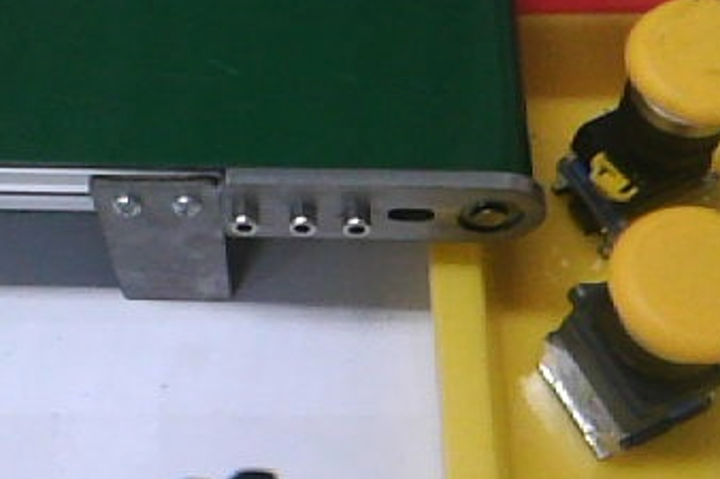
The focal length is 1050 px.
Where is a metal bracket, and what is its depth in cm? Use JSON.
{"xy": [162, 222], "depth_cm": 28.1}
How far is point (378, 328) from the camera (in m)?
0.320
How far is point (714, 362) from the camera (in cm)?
23.2
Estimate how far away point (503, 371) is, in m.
0.310
